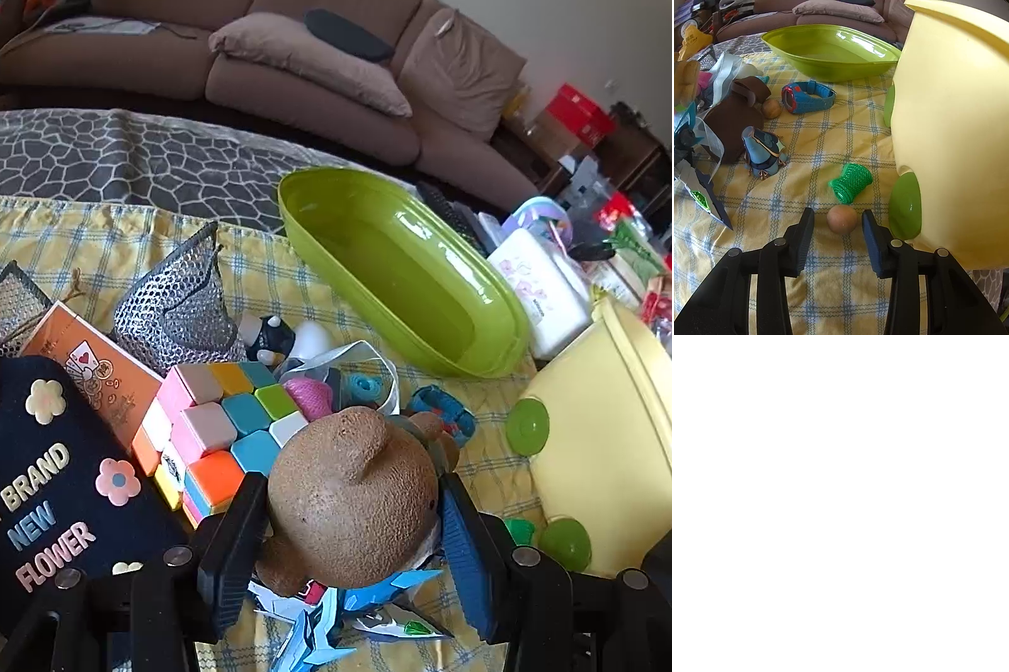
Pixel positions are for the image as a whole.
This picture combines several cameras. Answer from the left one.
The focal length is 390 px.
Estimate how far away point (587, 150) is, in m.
1.550
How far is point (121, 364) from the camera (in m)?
0.170
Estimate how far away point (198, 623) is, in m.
0.063
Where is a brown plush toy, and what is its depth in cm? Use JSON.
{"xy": [354, 486], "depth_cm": 9.7}
